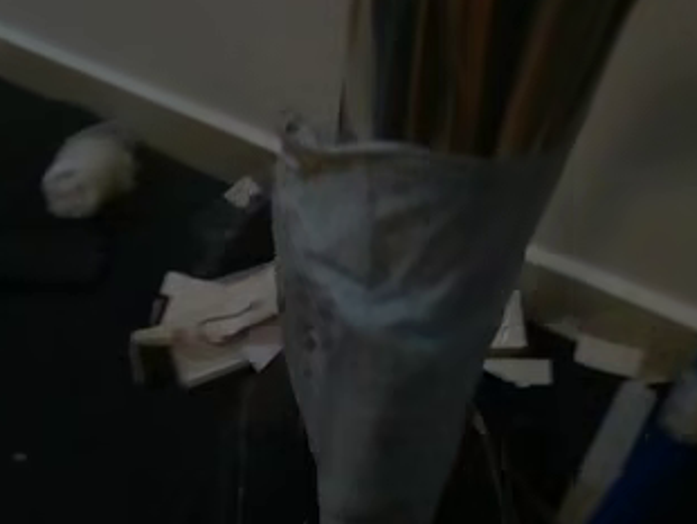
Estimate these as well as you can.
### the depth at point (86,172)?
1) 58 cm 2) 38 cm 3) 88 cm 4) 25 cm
3)

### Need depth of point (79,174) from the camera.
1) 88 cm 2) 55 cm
1)

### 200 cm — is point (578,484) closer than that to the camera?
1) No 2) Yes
2)

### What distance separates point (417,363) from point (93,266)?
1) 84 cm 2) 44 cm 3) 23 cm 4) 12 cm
1)

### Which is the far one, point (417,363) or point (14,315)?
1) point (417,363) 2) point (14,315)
2)

